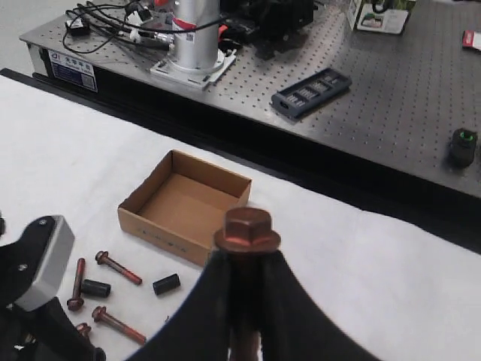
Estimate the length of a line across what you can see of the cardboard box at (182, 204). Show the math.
True span ~ 16.2 cm
Endpoints: (161, 249), (203, 160)
Span in the image = sqrt((203 - 161)**2 + (249 - 160)**2) = 98 px
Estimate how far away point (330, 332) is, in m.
0.07
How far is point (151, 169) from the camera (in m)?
0.67
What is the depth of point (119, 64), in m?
0.79
